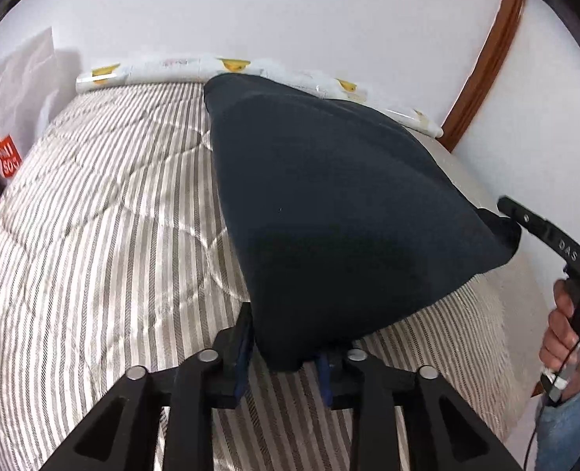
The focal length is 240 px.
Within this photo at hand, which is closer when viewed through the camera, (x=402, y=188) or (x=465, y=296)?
(x=402, y=188)

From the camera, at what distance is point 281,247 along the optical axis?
0.114 meters

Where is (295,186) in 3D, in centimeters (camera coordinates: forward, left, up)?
(13.4, -0.3, 2.7)

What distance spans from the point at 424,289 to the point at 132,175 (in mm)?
239

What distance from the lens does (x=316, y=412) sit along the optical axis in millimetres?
108

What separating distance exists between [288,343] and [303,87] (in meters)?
0.451

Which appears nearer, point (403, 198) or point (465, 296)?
point (403, 198)

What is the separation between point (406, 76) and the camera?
466 millimetres

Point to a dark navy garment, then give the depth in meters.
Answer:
(336, 210), 0.129 meters

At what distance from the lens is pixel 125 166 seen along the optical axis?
0.181 meters

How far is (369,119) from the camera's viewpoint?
22.9cm

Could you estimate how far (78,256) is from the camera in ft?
0.390

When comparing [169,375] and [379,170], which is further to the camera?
[379,170]

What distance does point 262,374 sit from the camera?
116mm

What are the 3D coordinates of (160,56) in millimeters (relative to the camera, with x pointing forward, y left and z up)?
(302, 229, 331)

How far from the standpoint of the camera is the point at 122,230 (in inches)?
5.64

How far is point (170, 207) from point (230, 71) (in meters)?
0.316

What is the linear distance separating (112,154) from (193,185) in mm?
105
